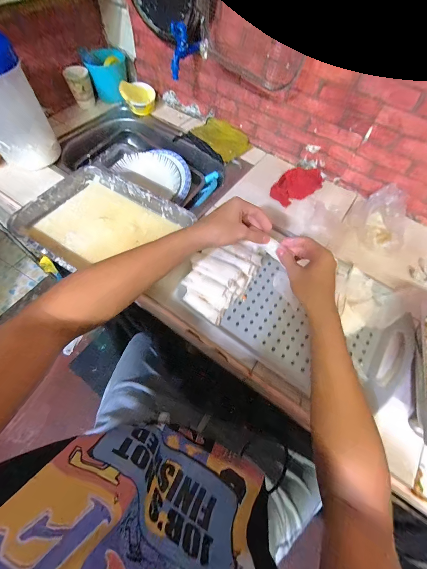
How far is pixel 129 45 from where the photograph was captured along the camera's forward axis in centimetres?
80.6

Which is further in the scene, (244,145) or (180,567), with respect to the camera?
(244,145)

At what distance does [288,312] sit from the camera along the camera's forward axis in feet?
1.66

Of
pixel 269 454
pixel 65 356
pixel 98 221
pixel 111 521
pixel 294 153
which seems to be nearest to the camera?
pixel 111 521

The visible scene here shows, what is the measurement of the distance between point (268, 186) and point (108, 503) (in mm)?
739

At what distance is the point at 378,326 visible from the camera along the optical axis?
0.49m

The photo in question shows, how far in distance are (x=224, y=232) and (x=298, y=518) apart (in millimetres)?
612

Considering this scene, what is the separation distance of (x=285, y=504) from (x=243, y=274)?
0.50 meters

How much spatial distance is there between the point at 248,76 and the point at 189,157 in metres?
0.27

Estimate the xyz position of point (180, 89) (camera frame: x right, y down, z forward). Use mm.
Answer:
(-109, -647, 801)

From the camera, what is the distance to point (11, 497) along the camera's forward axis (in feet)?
0.63

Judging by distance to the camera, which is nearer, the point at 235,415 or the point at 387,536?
the point at 387,536

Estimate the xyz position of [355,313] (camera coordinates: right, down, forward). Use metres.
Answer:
(0.292, 0.060, 0.497)

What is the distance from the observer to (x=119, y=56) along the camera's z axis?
79.6 cm

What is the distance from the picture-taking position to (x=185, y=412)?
59.1 centimetres

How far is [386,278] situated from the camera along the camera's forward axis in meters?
0.55

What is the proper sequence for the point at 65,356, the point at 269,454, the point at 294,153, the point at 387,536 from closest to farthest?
1. the point at 387,536
2. the point at 269,454
3. the point at 294,153
4. the point at 65,356

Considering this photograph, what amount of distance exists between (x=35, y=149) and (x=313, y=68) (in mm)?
729

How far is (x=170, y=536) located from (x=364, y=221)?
70.9cm

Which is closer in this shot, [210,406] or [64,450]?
[64,450]

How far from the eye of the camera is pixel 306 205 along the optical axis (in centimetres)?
65.6

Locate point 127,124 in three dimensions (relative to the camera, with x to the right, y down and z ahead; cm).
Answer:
(-29.4, -55.1, 83.1)

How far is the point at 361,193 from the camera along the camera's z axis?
2.208 ft
